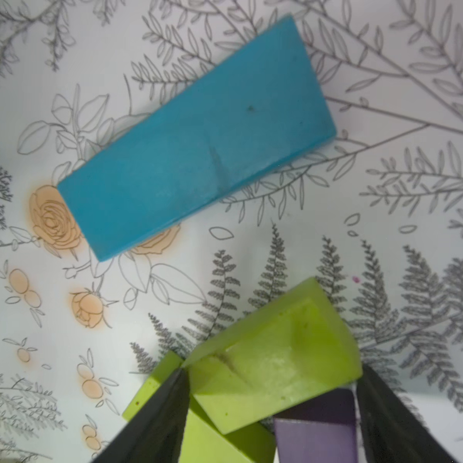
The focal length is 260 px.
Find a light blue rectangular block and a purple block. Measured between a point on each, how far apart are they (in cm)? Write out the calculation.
Light blue rectangular block: at (248, 118), depth ≈ 7.0 cm
Purple block: at (315, 428), depth ≈ 8.9 cm
Gap in the image plane ≈ 9.4 cm
Depth gap = 8.9 - 7.0 = 1.9 cm
Straight-line distance = sqrt(gap in the image plane^2 + depth gap^2) = sqrt(9.4^2 + 1.9^2) = 9.6 cm
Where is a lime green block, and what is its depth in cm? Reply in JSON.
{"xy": [287, 354], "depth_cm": 8.3}
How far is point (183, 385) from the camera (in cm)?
8.8
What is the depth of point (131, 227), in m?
0.086
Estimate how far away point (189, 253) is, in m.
0.101
